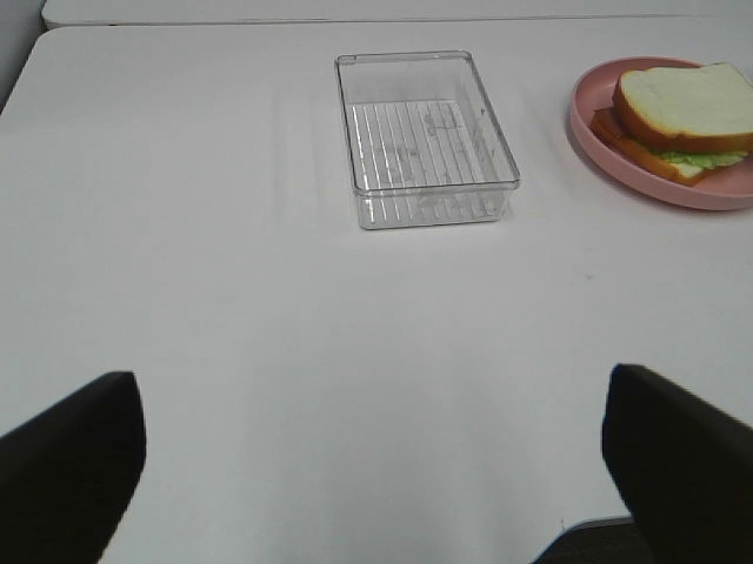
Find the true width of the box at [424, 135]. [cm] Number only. 14.2
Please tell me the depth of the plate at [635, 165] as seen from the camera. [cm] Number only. 53.8
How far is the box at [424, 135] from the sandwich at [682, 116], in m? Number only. 0.226
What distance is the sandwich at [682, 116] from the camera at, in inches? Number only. 20.0
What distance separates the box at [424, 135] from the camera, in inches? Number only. 22.2
